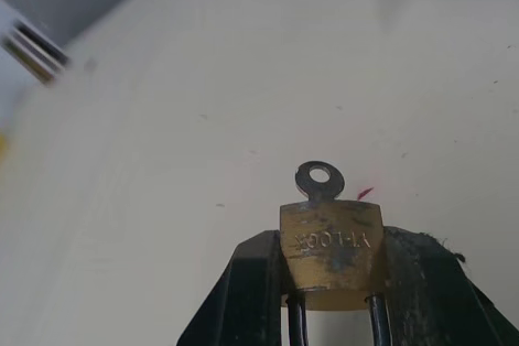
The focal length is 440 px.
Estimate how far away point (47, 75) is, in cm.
49.9
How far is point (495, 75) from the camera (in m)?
0.139
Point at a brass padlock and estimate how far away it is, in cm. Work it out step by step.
Pixel: (333, 251)
Endpoints: (288, 279), (386, 271)
Span in the image = sqrt((386 - 288)**2 + (279 - 271)**2) = 98 px
Physical span ~ 2.0 cm
Distance = focal length * physical span / span in the image = 440 * 2.0 / 98 = 9.0 cm
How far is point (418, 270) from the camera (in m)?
0.075
